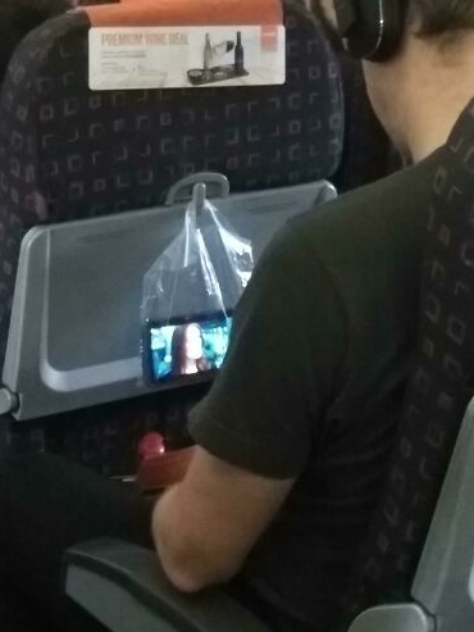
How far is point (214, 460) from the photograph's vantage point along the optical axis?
1.67m

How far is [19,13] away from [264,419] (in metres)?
1.07

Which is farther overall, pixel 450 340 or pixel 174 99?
pixel 174 99

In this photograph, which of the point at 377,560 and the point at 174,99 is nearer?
the point at 377,560

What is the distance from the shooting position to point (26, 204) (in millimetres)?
2113

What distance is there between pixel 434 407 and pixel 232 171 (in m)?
0.85

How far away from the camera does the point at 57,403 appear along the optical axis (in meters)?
2.24

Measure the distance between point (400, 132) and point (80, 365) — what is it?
680mm

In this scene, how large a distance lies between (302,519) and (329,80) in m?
0.83

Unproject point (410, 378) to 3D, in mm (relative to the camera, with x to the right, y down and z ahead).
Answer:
(183, 66, 1594)

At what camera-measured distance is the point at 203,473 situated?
5.54ft

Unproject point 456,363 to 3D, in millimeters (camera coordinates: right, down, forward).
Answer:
(223, 48, 1529)

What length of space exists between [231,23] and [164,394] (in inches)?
24.4

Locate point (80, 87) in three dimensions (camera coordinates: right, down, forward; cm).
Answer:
(-22, -32, 210)

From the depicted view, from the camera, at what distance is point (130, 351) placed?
2.31m

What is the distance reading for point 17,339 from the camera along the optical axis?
216cm

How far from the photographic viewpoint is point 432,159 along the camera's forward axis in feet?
5.41

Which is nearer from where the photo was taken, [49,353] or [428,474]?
[428,474]

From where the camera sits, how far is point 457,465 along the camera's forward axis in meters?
1.54

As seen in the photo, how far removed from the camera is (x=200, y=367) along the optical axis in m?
2.39

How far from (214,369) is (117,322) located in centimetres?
23
